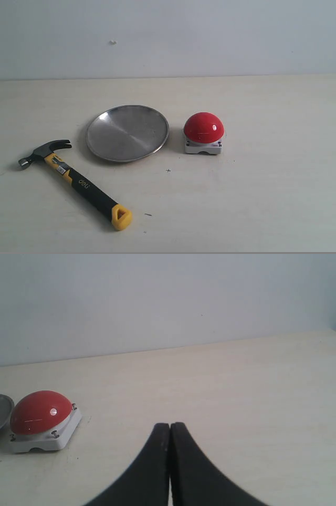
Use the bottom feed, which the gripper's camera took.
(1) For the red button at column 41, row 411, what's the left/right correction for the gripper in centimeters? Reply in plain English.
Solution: Roughly 18.5 cm left for the red button at column 41, row 411.
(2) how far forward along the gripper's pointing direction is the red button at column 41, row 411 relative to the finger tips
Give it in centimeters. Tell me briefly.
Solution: That'd be 24.2 cm.
